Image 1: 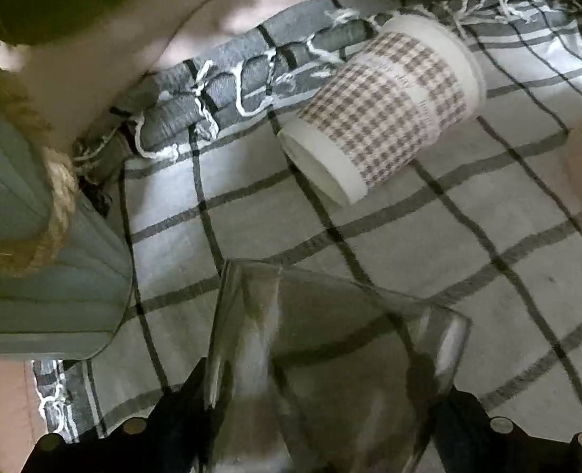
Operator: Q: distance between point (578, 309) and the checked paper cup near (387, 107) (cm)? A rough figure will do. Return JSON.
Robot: {"result_cm": 13}
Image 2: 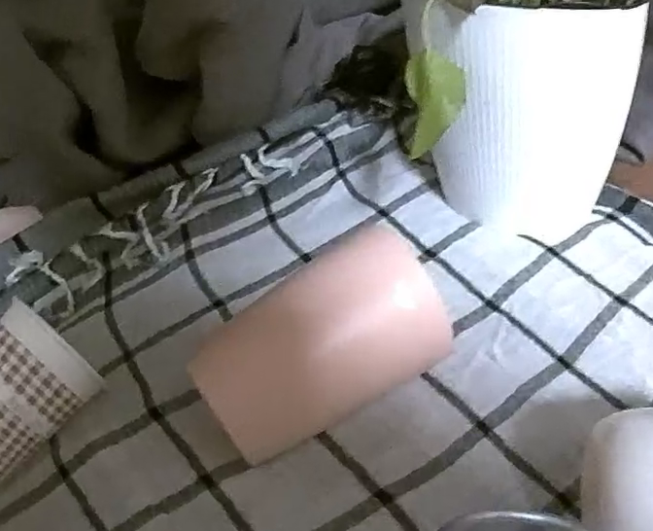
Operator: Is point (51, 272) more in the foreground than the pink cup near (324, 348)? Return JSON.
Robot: {"result": false}
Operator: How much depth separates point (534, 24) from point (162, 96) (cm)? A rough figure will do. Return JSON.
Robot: {"result_cm": 15}
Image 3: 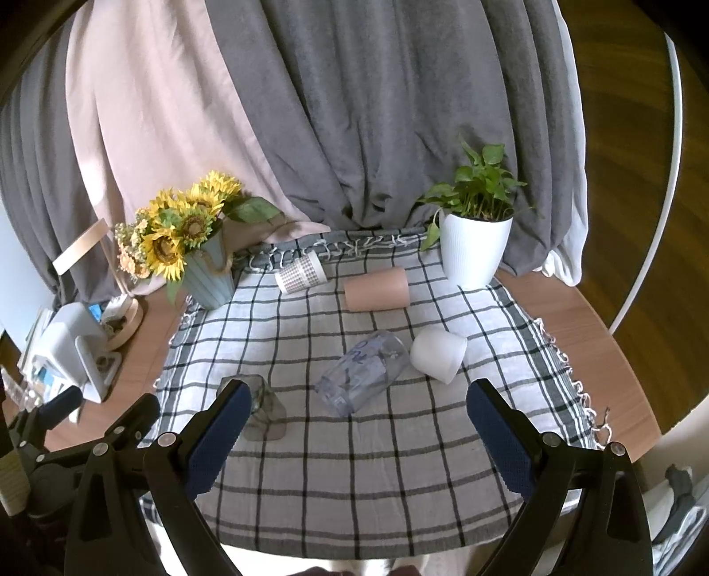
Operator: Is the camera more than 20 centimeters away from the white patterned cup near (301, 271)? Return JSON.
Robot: {"result": true}
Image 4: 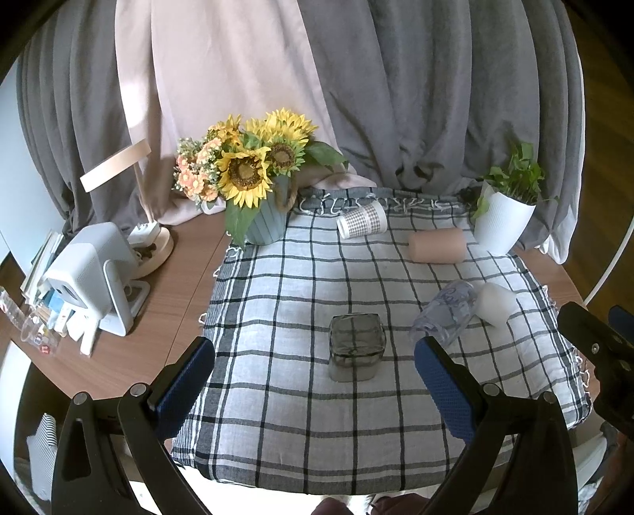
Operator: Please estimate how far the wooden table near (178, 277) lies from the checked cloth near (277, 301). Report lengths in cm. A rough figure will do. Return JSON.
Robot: {"result_cm": 24}
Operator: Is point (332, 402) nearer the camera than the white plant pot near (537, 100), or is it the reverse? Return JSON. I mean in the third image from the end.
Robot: {"result": "point (332, 402)"}
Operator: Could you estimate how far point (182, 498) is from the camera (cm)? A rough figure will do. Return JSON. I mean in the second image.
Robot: {"result_cm": 26}
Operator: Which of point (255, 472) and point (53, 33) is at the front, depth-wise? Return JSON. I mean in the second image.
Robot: {"result": "point (255, 472)"}
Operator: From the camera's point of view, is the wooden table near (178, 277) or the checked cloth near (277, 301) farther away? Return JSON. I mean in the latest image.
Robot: {"result": "wooden table"}
